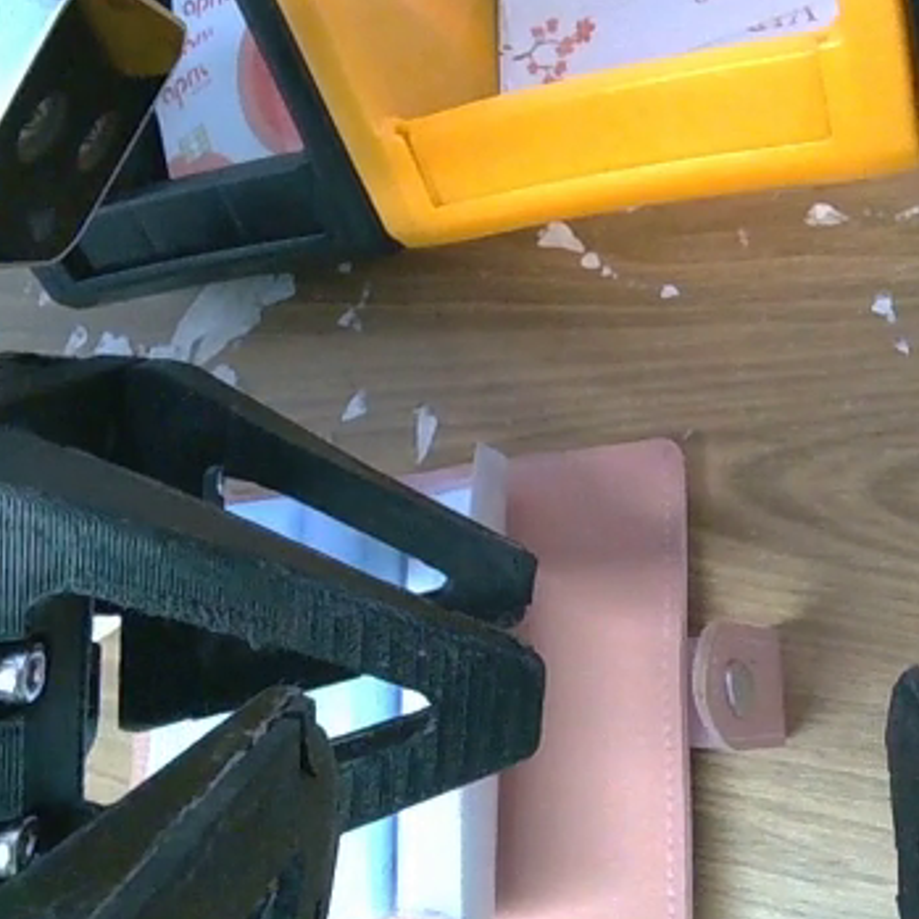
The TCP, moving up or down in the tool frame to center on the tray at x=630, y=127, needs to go 28 millimeters up.
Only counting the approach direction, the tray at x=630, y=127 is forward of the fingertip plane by 137 millimeters.
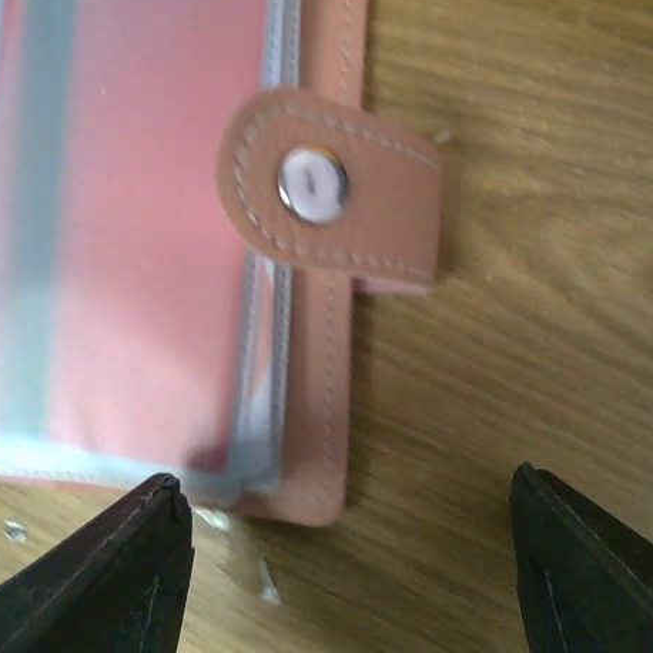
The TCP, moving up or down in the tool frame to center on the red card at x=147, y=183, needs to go 48 millimeters up.
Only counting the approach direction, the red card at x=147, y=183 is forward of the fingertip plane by 29 millimeters.
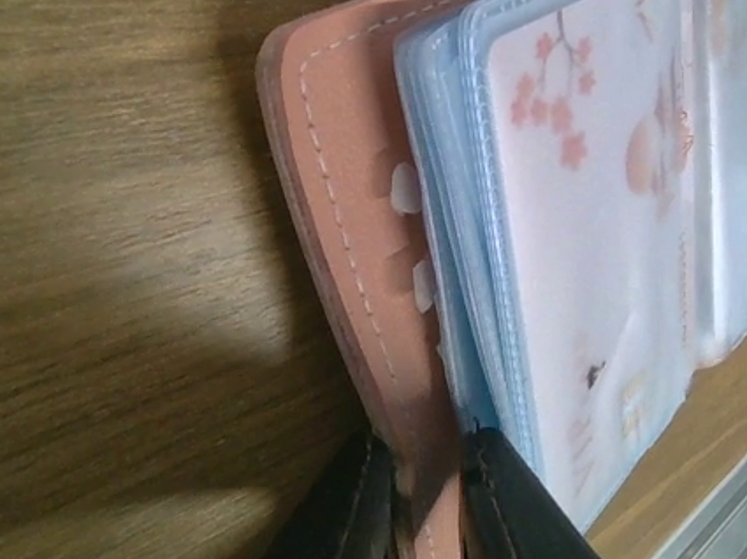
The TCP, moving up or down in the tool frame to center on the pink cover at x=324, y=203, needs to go 42 millimeters up.
